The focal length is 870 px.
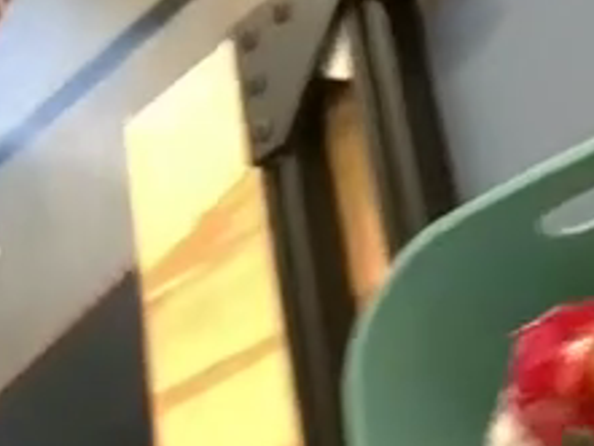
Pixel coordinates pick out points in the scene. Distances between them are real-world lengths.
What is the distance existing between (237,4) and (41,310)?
92.2 centimetres

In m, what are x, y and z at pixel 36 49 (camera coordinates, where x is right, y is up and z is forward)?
(-0.653, 0.445, 2.596)

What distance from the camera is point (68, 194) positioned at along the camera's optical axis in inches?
91.41

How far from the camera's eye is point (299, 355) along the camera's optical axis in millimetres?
306

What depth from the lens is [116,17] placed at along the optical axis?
2290 millimetres

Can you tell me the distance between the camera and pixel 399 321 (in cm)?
20.2

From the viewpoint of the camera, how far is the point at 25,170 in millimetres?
2521

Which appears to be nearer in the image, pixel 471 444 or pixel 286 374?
pixel 471 444

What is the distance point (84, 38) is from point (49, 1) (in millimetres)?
244

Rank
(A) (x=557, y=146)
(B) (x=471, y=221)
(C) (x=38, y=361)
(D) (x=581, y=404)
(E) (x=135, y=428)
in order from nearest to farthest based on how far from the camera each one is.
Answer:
(D) (x=581, y=404), (B) (x=471, y=221), (A) (x=557, y=146), (E) (x=135, y=428), (C) (x=38, y=361)

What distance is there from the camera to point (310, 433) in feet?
0.978

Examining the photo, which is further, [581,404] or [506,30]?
[506,30]

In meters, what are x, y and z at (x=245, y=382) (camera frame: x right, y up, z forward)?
(-0.019, -0.064, 0.357)

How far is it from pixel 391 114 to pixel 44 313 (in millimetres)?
2131

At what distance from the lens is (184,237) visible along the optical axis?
40.8 cm

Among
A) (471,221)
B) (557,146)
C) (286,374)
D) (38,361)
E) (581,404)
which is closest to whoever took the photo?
(581,404)

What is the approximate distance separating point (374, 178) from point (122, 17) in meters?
2.080

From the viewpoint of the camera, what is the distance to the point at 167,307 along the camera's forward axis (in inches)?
16.15

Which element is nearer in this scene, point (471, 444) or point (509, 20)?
point (471, 444)

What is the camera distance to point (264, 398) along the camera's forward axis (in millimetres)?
347

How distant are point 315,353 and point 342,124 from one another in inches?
3.24

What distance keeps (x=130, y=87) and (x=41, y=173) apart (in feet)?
1.344

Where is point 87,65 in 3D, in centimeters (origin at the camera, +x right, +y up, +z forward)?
(-48.3, 37.4, 236.5)
